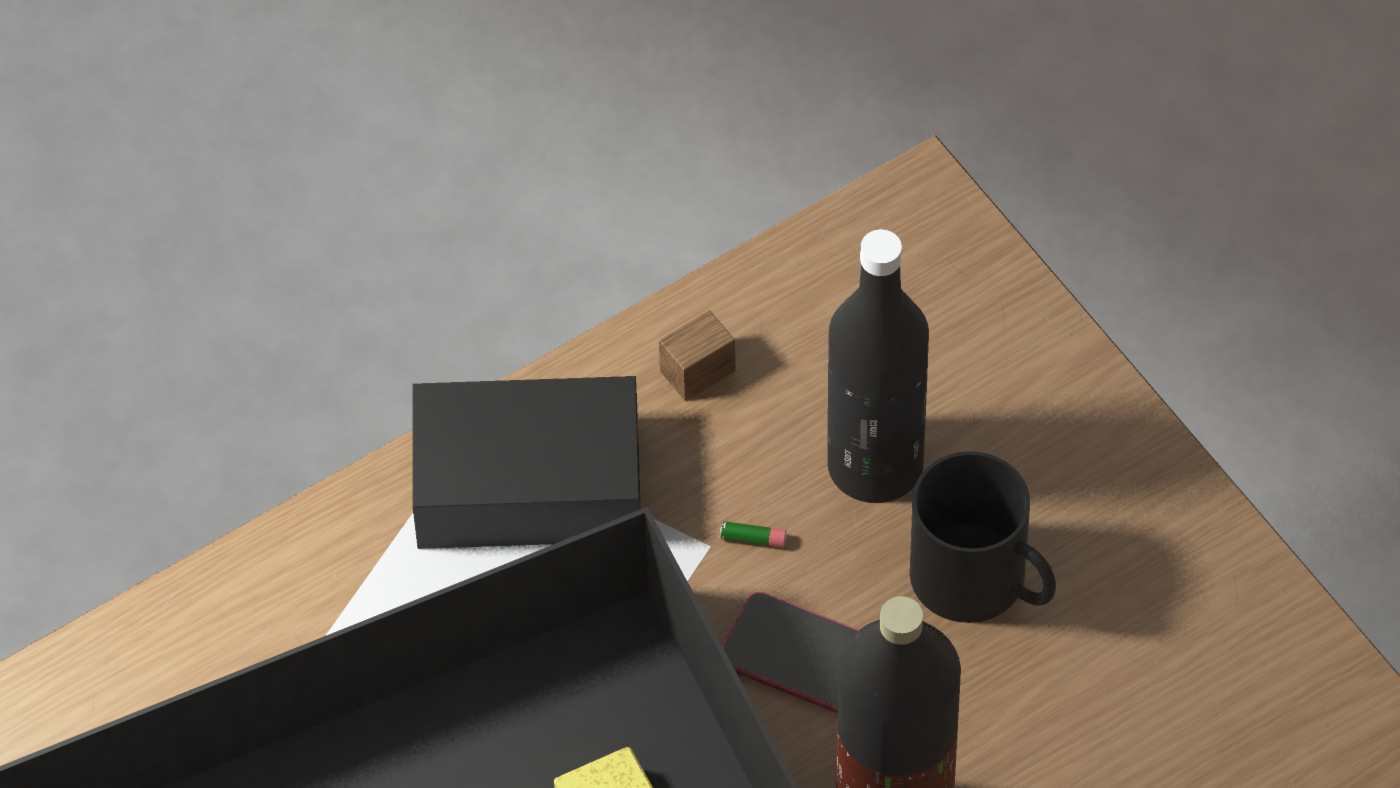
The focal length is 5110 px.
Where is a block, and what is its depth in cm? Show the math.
Pixel: (697, 355)
Edges: (663, 375), (730, 335)
Size in the image = sqrt((730 - 663)^2 + (375 - 335)^2) = 78 px
Actual size ≈ 6.5 cm
Depth = focal length * actual size / size in the image = 5110 * 6.5 / 78 = 425.8 cm
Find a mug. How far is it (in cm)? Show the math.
Pixel: (973, 539)
Edges: (949, 455), (992, 617)
Size in the image = sqrt((992 - 949)^2 + (617 - 455)^2) = 168 px
Actual size ≈ 13.1 cm
Depth = focal length * actual size / size in the image = 5110 * 13.1 / 168 = 398.5 cm
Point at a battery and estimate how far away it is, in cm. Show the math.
Pixel: (753, 534)
Edges: (720, 529), (785, 538)
Size in the image = sqrt((785 - 720)^2 + (538 - 529)^2) = 66 px
Actual size ≈ 5.1 cm
Depth = focal length * actual size / size in the image = 5110 * 5.1 / 66 = 394.9 cm
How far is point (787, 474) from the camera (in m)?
4.022
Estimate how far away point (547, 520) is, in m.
3.960
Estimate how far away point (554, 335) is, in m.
4.884
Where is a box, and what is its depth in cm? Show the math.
Pixel: (522, 459)
Edges: (412, 466), (638, 458)
Size in the image = sqrt((638 - 412)^2 + (466 - 458)^2) = 226 px
Actual size ≈ 17.5 cm
Depth = focal length * actual size / size in the image = 5110 * 17.5 / 226 = 395.7 cm
